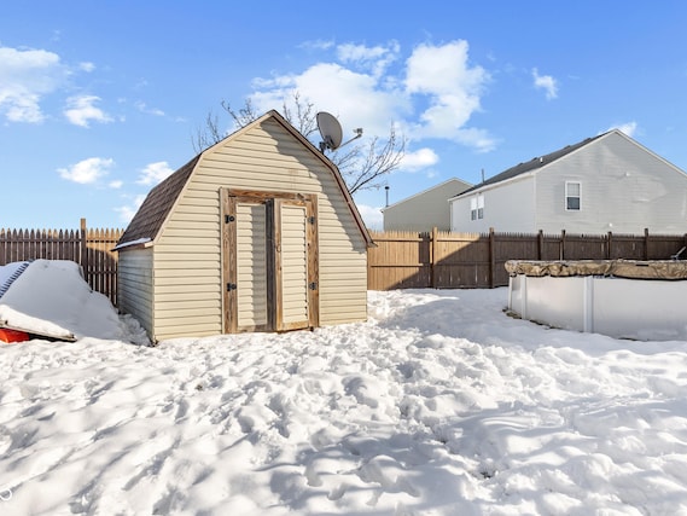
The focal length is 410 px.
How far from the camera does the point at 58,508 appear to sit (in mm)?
2640

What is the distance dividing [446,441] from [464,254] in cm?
1197

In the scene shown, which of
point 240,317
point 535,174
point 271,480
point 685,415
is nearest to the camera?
point 271,480

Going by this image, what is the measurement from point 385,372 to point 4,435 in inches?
147

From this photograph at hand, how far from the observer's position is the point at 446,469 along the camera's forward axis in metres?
2.84

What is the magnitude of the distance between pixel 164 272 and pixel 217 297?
3.25 feet

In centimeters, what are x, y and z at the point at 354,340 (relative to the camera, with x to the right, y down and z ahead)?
(19, 138, 686)

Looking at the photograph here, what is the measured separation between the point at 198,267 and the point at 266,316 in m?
1.52

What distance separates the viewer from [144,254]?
7.84 metres

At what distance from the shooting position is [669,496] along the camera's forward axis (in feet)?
8.04

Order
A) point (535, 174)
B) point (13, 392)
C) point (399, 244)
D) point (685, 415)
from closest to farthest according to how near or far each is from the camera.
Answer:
point (685, 415) → point (13, 392) → point (399, 244) → point (535, 174)

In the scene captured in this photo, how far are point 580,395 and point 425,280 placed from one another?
32.9 ft

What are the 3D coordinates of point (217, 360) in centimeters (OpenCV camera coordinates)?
(-175, 143, 575)

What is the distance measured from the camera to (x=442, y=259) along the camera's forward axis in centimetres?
1424

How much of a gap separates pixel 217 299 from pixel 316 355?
2.55m

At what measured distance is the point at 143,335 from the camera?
769 centimetres

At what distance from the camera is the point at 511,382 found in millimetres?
4438

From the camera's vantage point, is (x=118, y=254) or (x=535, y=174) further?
(x=535, y=174)

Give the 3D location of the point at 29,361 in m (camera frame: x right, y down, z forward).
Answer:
(-4.47, 1.48, 5.96)

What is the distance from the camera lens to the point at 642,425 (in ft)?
10.7

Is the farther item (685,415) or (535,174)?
(535,174)

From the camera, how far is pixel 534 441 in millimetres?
3114

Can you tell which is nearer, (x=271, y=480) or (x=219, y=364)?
(x=271, y=480)
